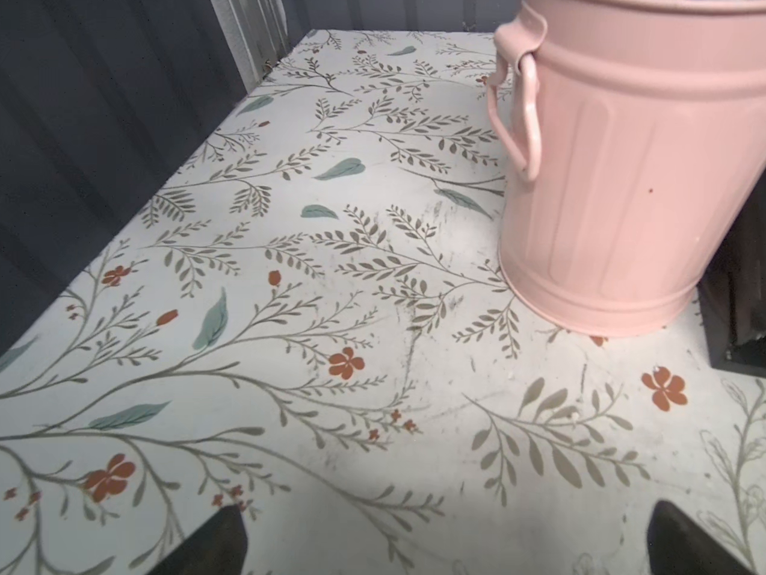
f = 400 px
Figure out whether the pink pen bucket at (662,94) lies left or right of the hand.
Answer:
right
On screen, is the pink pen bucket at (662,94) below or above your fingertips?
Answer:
above
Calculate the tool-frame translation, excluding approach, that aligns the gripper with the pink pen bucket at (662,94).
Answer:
right 0.054m; up 0.084m
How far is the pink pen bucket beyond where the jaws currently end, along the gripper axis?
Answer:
0.048m
